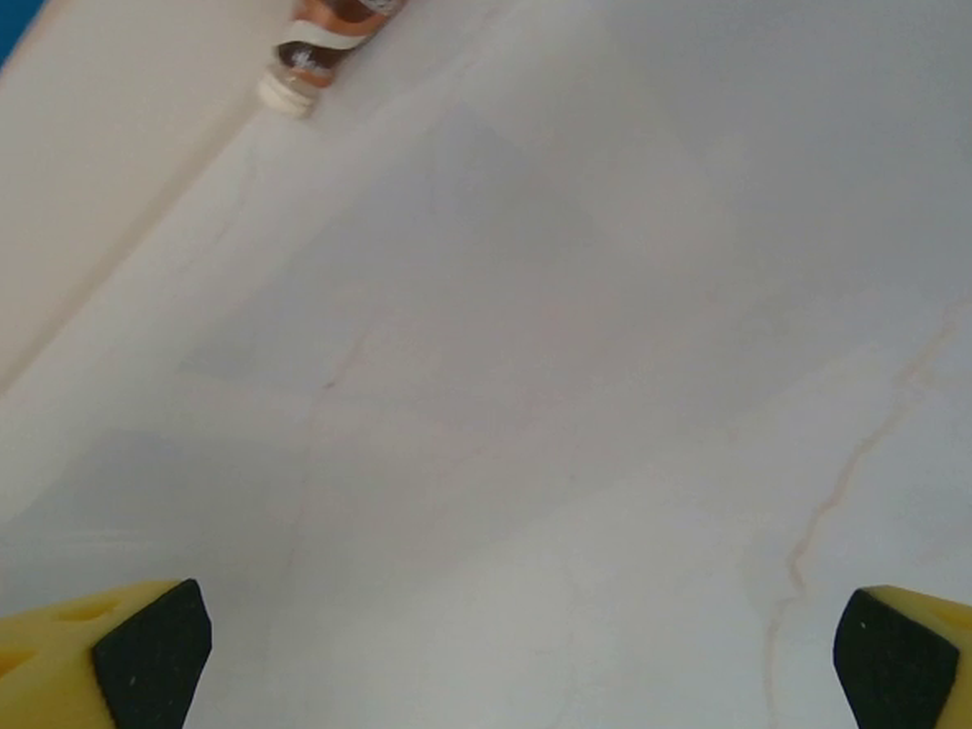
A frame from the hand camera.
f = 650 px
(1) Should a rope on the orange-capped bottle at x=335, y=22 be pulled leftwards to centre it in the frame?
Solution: no
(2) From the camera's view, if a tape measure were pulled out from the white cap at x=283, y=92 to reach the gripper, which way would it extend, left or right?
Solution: right
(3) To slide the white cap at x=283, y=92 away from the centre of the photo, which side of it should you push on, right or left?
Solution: right
